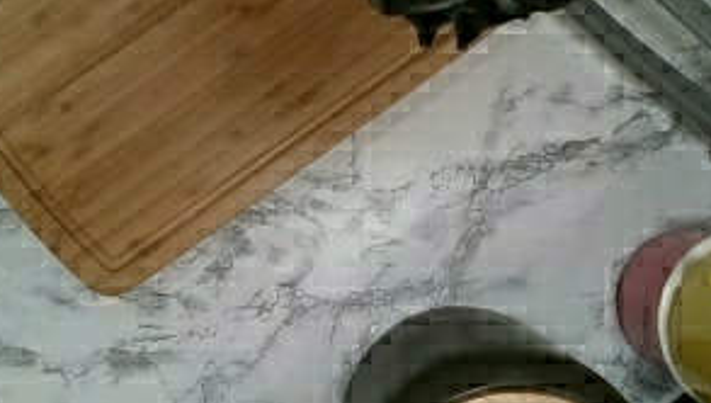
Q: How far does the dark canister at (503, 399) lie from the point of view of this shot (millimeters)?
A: 360 mm
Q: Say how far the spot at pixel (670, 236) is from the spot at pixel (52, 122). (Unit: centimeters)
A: 41.7 cm
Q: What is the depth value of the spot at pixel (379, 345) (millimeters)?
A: 503 mm
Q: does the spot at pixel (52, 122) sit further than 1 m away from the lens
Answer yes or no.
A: no
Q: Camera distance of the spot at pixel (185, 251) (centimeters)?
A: 50.0 cm
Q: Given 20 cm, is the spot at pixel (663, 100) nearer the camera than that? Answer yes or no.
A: no
